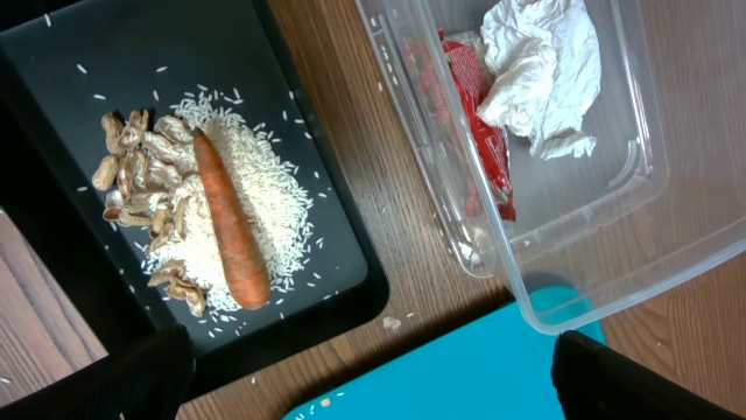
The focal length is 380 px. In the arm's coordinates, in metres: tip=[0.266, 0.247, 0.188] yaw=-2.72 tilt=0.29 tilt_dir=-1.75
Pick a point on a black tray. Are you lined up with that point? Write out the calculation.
Black tray: at (70, 83)
Where the gripper would land: (330, 201)
Offset right in the image ~ -0.164 m
Offset up in the image ~ 0.079 m
Image right, in the arm's axes = (cos(yaw), sin(yaw)) = (cos(-2.72), sin(-2.72)) = (-0.912, -0.409)
Image up, in the arm's axes = (-sin(yaw), cos(yaw)) = (0.409, -0.912)
Move = offset right * image right + offset up * image up = -0.164 * (-0.912, -0.409) + 0.079 * (0.409, -0.912) = (0.182, -0.005) m
Target = tip + move = (0.266, 0.247) + (0.182, -0.005) = (0.448, 0.242) m
Length of the move = sqrt(0.182**2 + (-0.005)**2) = 0.182 m
Lined up (within 0.02 m)? 0.182 >= 0.02, so no
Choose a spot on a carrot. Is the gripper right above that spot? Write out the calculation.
Carrot: at (230, 233)
Where the gripper would land: (330, 201)
Offset right in the image ~ -0.068 m
Offset up in the image ~ -0.017 m
Image right, in the arm's axes = (cos(yaw), sin(yaw)) = (cos(-2.72), sin(-2.72)) = (-0.912, -0.409)
Image up, in the arm's axes = (-sin(yaw), cos(yaw)) = (0.409, -0.912)
Move = offset right * image right + offset up * image up = -0.068 * (-0.912, -0.409) + (-0.017) * (0.409, -0.912) = (0.055, 0.043) m
Target = tip + move = (0.266, 0.247) + (0.055, 0.043) = (0.321, 0.290) m
Length of the move = sqrt(0.055**2 + 0.043**2) = 0.070 m
Lined up (within 0.02 m)? 0.070 >= 0.02, so no
